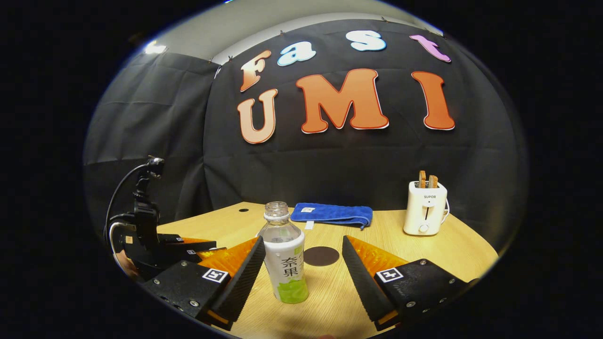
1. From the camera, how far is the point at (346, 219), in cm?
Roughly 45.8 centimeters.
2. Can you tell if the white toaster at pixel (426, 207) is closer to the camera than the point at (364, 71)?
Yes.
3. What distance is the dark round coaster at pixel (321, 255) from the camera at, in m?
Roughly 0.307 meters.
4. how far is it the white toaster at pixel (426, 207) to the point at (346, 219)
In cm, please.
Roughly 26.0 centimeters.
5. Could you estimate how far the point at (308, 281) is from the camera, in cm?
Roughly 22.0 centimeters.
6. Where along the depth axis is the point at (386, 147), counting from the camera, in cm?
Roughly 45.5 centimeters.
